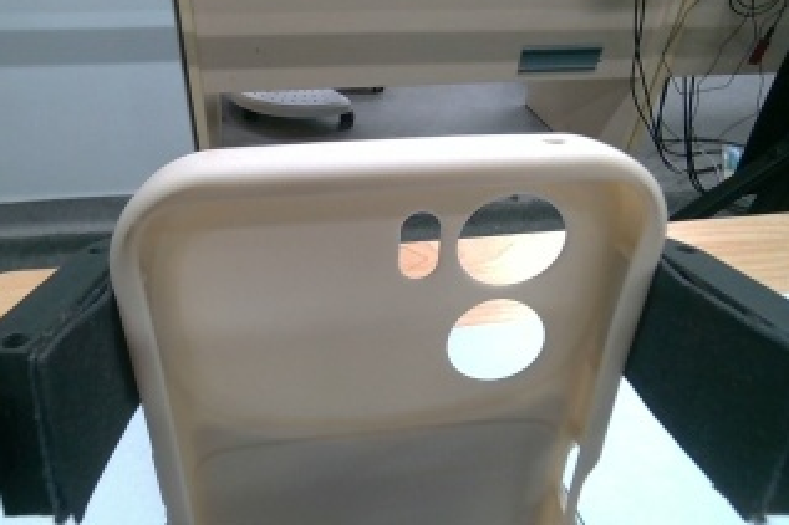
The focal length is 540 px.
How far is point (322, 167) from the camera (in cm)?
7.1
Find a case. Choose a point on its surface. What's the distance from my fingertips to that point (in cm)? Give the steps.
Where the fingertips would meet: pixel (373, 261), depth ≈ 11.4 cm
Case: pixel (324, 424), depth ≈ 9.7 cm
Ahead = object depth - fingertip depth = 9.7 - 11.4 = -1.7 cm
Right of the fingertips ≈ -1.0 cm
Down from the fingertips ≈ 2.8 cm
Distance = sqrt(ahead^2 + right^2 + down^2) = sqrt((-1.7)^2 + (-1.0)^2 + 2.8^2) = 3.4 cm
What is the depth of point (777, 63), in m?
1.434
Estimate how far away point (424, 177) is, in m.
0.073
